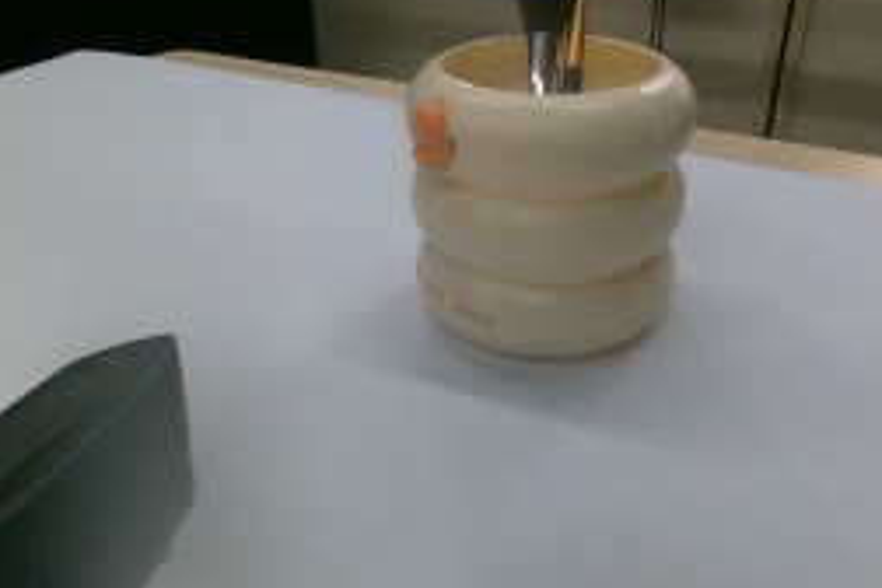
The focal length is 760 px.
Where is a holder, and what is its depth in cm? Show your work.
Pixel: (551, 218)
Endpoints: (414, 196), (684, 196)
Apparent size = 684 - 414 = 270 px
Real size ≈ 9.5 cm
Depth = focal length * real size / apparent size = 760 * 9.5 / 270 = 26.7 cm
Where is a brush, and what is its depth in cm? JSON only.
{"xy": [547, 12], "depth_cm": 28.5}
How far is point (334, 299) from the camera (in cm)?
32.2
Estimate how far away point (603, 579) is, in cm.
20.3
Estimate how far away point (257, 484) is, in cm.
23.4
